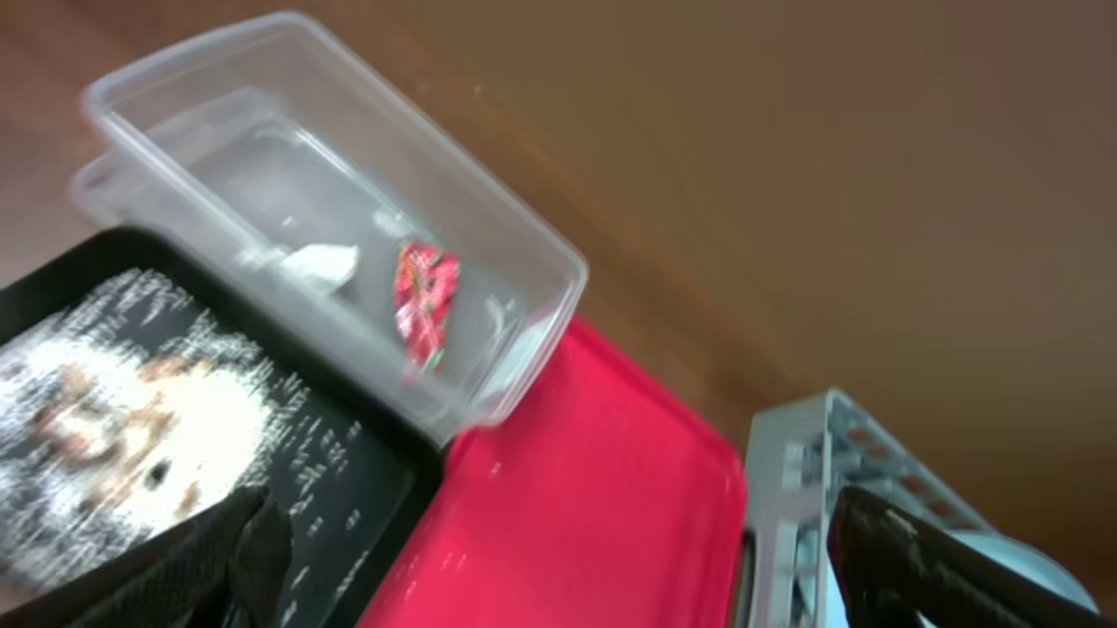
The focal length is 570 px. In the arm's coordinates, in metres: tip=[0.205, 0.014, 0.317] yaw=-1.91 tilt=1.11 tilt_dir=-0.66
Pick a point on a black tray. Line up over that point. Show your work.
Black tray: pixel (386, 487)
Spot straight below the gripper: (254, 619)
Gap right in the picture ≈ 0.065 m
Gap up in the picture ≈ 0.089 m
Picture right, in the arm's axes = (cos(yaw), sin(yaw)) = (cos(-1.91), sin(-1.91)) = (-0.333, -0.943)
Picture up, in the arm's axes = (-sin(yaw), cos(yaw)) = (0.943, -0.333)
Move = gap right × picture right + gap up × picture up = 0.065 × (-0.333, -0.943) + 0.089 × (0.943, -0.333) = (0.062, -0.091) m
New position = tip + move = (0.205, 0.014) + (0.062, -0.091) = (0.267, -0.077) m
Distance to move = √(0.062² + (-0.091)²) = 0.110 m
Lined up already (within 0.02 m)? 0.110 ≥ 0.02, so no
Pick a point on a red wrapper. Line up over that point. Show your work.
Red wrapper: pixel (428, 269)
Spot straight below the gripper: (254, 619)
Gap right in the picture ≈ 0.066 m
Gap up in the picture ≈ 0.278 m
Picture right, in the arm's axes = (cos(yaw), sin(yaw)) = (cos(-1.91), sin(-1.91)) = (-0.333, -0.943)
Picture up, in the arm's axes = (-sin(yaw), cos(yaw)) = (0.943, -0.333)
Move = gap right × picture right + gap up × picture up = 0.066 × (-0.333, -0.943) + 0.278 × (0.943, -0.333) = (0.240, -0.155) m
New position = tip + move = (0.205, 0.014) + (0.240, -0.155) = (0.445, -0.141) m
Distance to move = √(0.240² + (-0.155)²) = 0.286 m
Lined up already (within 0.02 m)? 0.286 ≥ 0.02, so no
